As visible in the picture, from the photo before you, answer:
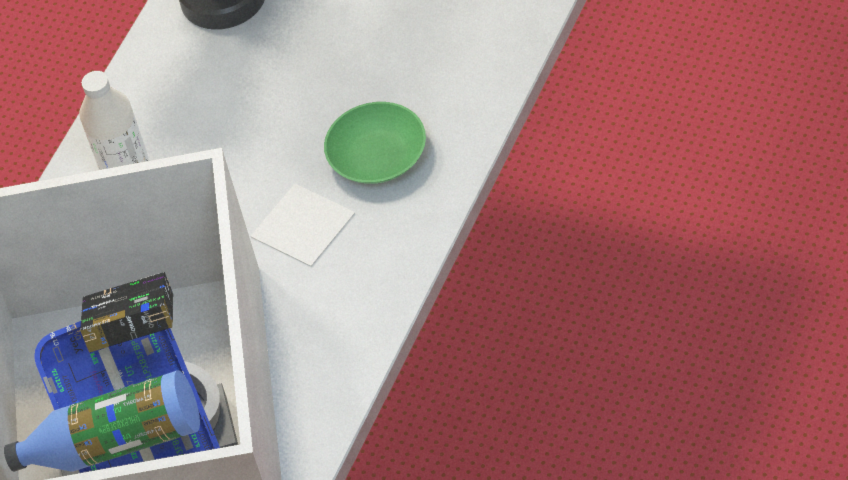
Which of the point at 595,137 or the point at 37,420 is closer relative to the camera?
the point at 37,420

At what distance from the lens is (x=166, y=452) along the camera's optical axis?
3172 mm

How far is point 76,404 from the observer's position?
10.201 feet

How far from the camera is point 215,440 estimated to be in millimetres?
3161

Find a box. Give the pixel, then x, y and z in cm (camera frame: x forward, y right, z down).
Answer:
(127, 312), at (310.3, -31.1, 7.6)

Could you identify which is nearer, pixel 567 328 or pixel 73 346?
pixel 73 346

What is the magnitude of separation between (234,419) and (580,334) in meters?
0.872

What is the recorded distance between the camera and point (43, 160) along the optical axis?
434.0 cm

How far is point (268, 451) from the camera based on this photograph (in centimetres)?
312.2

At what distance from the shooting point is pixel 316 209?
3.422 m

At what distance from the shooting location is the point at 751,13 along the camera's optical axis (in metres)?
4.321

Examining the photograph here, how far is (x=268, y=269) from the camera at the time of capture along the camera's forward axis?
3382 mm

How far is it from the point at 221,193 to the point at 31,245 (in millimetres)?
253

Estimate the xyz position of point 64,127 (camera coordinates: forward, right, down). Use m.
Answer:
(4.373, -0.531, -0.166)

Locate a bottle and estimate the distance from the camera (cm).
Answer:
[110,425], 307.9 cm

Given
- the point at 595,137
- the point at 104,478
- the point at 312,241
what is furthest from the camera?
the point at 595,137

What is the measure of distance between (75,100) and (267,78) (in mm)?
908

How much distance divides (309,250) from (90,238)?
0.259 m

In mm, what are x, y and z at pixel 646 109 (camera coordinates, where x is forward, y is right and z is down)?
(4240, 319, -187)
